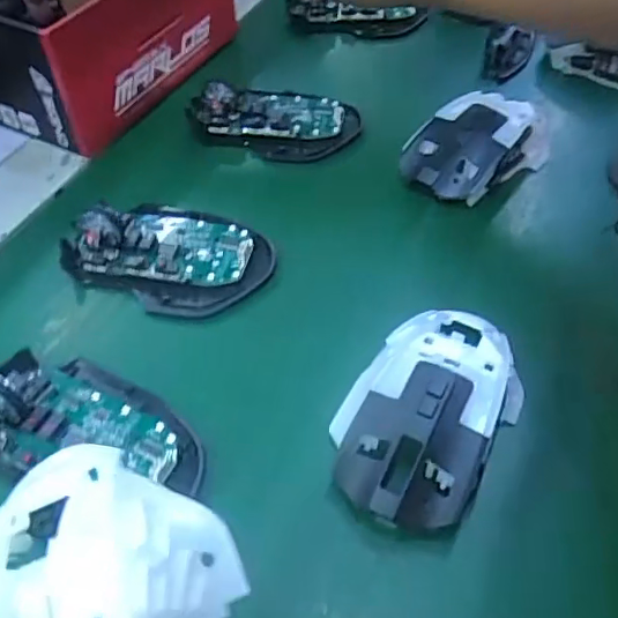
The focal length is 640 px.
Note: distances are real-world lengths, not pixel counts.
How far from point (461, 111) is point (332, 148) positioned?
0.086 meters

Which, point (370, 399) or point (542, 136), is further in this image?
point (542, 136)

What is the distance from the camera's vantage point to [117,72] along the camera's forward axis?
1.398 ft

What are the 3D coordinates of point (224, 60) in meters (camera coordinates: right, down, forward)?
(-0.069, -0.204, 0.522)

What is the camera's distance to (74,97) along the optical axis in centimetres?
40.0

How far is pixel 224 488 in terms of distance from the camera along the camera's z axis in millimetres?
290

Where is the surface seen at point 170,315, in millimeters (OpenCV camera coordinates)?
(-74, 3, 344)

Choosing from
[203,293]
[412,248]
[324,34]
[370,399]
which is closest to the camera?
[370,399]

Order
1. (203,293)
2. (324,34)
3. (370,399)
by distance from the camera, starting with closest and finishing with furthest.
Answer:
(370,399), (203,293), (324,34)

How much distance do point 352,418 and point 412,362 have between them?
36mm

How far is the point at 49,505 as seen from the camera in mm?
156

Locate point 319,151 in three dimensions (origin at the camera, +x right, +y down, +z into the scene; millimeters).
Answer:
(7, -104, 424)

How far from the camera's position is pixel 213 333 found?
338 mm

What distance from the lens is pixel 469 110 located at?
39.5cm

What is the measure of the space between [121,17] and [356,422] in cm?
29.9

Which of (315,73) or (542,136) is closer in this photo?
(542,136)

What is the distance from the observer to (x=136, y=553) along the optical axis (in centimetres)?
13.6

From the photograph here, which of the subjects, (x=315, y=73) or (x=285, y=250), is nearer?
(x=285, y=250)

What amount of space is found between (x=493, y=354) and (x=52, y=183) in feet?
0.978

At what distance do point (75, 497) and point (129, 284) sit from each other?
8.37 inches

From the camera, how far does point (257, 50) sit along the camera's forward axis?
1.727 feet

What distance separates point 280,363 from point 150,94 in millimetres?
237

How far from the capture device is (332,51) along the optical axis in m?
0.526
